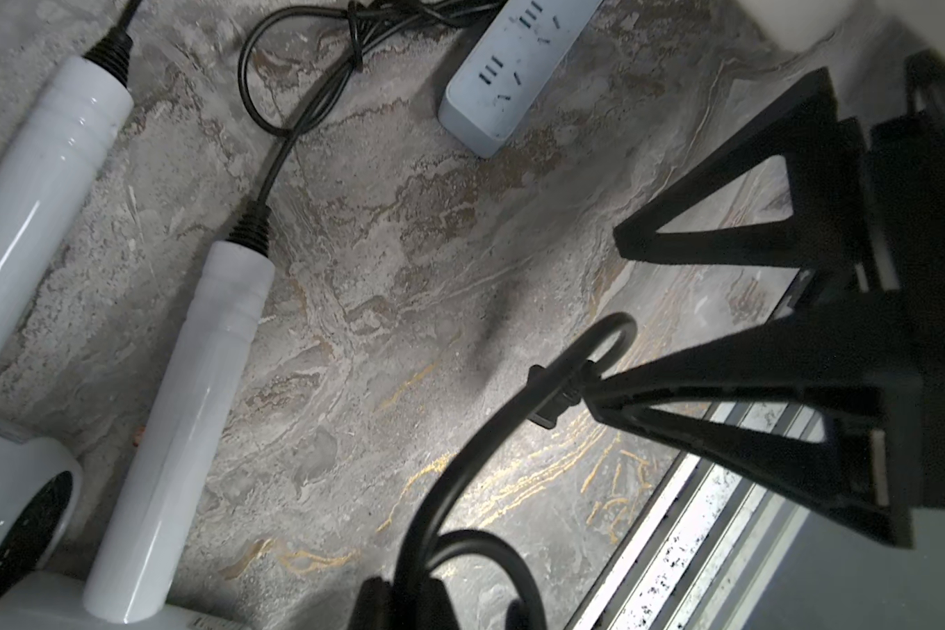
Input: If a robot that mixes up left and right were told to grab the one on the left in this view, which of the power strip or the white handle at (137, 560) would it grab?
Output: the power strip
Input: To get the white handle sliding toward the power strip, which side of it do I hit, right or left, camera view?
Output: left
